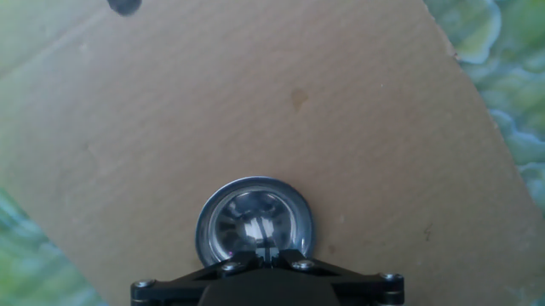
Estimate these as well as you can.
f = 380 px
Question: checking depth order, the spot at (497, 214) or the plate @ (254, 223) nearer the camera?
Answer: The plate @ (254, 223)

